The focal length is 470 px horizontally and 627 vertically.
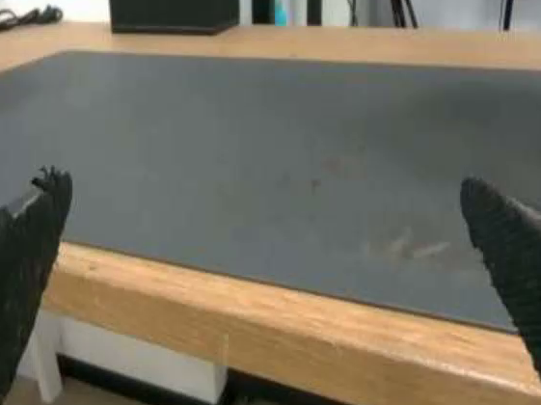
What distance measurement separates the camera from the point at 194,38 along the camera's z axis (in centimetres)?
74.6

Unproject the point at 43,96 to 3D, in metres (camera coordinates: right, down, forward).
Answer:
(-0.246, -0.086, 0.488)

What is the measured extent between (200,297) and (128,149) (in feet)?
0.56

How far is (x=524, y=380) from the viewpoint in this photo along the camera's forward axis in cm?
19.3

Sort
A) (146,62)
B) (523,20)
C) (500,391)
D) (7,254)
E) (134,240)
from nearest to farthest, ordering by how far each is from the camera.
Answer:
1. (7,254)
2. (500,391)
3. (134,240)
4. (146,62)
5. (523,20)

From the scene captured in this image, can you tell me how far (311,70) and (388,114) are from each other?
0.504 ft

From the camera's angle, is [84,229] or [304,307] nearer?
[304,307]

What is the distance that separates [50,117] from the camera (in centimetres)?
43.3

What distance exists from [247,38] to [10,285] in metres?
0.68

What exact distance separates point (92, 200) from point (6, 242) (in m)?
0.22

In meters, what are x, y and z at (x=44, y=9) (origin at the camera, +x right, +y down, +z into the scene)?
(-0.477, -0.307, 0.945)

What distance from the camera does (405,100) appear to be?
44.1cm

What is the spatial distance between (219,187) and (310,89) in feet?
0.66

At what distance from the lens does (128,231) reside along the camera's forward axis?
26.9cm

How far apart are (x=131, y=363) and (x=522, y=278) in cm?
124.9

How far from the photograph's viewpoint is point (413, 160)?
33.7 centimetres

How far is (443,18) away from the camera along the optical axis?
9.143ft

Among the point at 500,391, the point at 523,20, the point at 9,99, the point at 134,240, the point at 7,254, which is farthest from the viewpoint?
the point at 523,20

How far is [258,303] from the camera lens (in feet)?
0.73

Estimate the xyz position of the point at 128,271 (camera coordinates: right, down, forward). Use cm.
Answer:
(-7.5, 2.7, 24.3)

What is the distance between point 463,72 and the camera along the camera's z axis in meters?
0.52

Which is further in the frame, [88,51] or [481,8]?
[481,8]

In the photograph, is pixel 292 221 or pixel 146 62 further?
pixel 146 62
